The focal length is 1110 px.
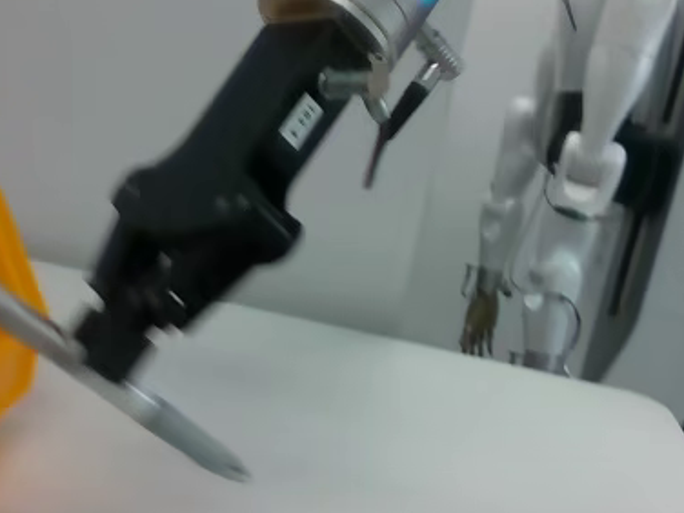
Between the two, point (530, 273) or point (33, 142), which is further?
point (530, 273)

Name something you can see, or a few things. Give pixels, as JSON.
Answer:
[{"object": "pen", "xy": [168, 424]}]

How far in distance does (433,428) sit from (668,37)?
1.557m

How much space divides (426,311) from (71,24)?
2.017 metres

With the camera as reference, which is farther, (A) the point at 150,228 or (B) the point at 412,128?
(B) the point at 412,128

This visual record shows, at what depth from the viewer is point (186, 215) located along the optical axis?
417 millimetres

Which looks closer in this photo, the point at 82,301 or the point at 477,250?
the point at 82,301

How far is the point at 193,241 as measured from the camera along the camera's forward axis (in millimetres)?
421

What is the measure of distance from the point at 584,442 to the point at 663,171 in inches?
56.17

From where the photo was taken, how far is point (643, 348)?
6.954 feet

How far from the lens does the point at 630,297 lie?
6.930 feet

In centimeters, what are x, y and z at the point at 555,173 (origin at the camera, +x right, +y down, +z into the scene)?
(37.2, -14.5, 197.8)

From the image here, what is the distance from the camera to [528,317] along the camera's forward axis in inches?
75.88

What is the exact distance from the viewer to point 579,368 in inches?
85.17

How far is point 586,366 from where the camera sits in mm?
2157

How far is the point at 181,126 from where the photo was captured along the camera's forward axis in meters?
0.869

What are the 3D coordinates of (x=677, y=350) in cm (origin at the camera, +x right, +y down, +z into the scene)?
(61.2, 17.3, 209.7)

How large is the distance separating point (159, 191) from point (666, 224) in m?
1.770
